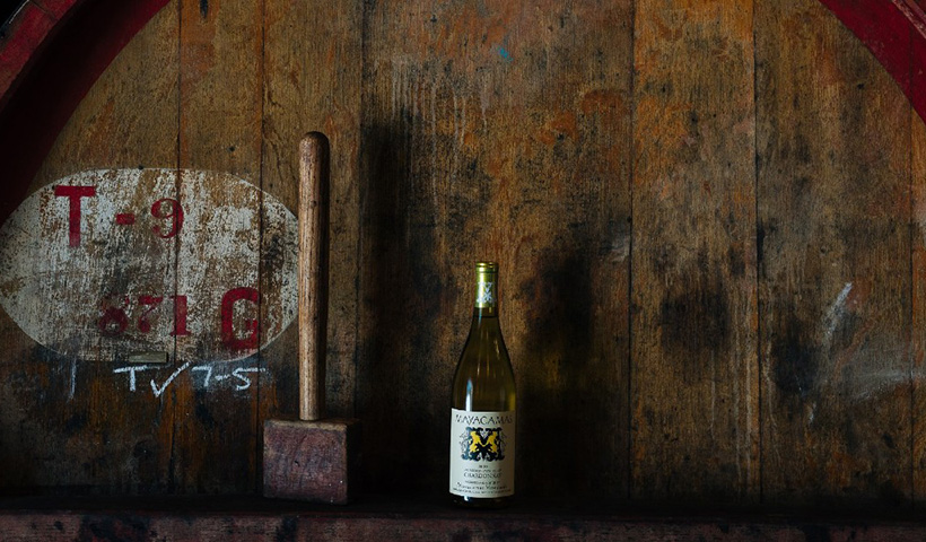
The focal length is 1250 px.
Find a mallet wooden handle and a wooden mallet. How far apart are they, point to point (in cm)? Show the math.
Mallet wooden handle: pixel (314, 272), depth ~ 157.1 cm
Wooden mallet: pixel (311, 437), depth ~ 155.1 cm
Offset in the image plane ~ 20.4 cm
Depth offset = 157.1 - 155.1 = 2.0 cm
Straight-line distance = sqrt(offset in the image plane**2 + depth offset**2) = sqrt(20.4**2 + 2.0**2) = 20.5 cm
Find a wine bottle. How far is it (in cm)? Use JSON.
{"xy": [483, 407], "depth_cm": 159.7}
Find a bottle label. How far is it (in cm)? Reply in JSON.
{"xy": [482, 454], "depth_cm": 151.5}
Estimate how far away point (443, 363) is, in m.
1.647
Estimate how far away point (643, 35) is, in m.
1.650
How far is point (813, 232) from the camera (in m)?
1.634
